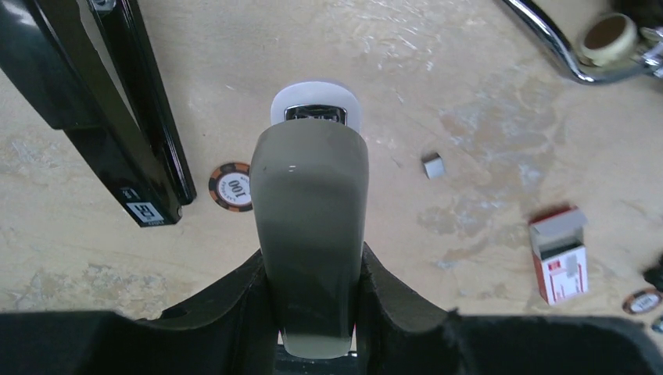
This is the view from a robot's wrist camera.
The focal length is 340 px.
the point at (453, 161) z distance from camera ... 24 centimeters
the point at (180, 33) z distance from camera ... 18 centimeters
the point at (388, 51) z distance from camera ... 20 centimeters
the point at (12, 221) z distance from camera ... 24 centimeters
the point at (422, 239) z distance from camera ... 28 centimeters
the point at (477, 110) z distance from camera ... 22 centimeters
